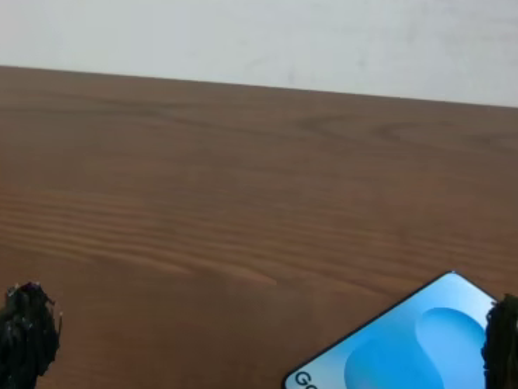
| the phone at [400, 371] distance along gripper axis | 0.115 m |
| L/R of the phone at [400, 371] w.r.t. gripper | right |
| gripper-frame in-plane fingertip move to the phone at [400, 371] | right: 0.077 m; down: 0.151 m |
